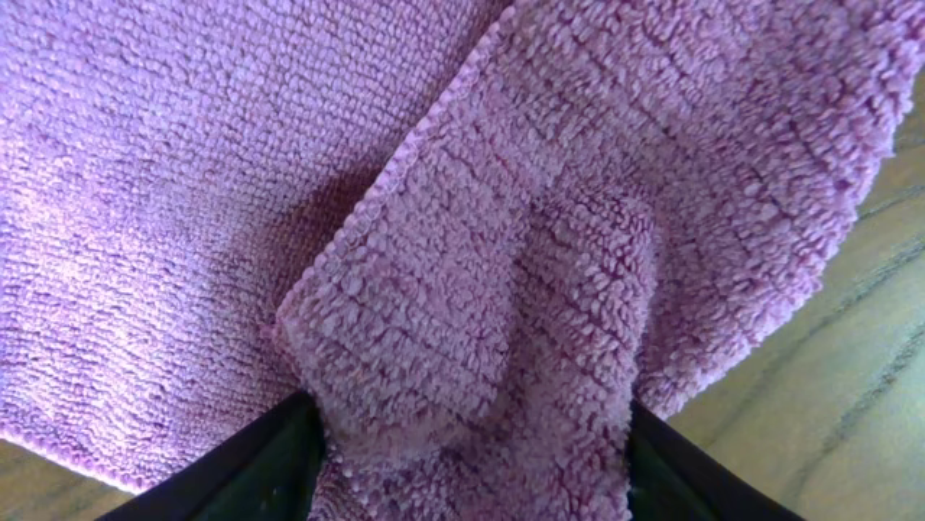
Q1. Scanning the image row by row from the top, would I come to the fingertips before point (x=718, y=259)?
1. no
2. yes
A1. 1

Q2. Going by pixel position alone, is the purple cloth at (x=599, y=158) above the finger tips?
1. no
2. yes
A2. 2

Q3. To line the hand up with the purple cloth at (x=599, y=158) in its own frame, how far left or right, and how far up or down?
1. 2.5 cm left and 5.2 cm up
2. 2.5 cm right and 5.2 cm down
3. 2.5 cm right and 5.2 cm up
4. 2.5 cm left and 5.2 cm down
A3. 3

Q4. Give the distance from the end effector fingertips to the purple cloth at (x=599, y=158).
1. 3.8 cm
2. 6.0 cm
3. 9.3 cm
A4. 2

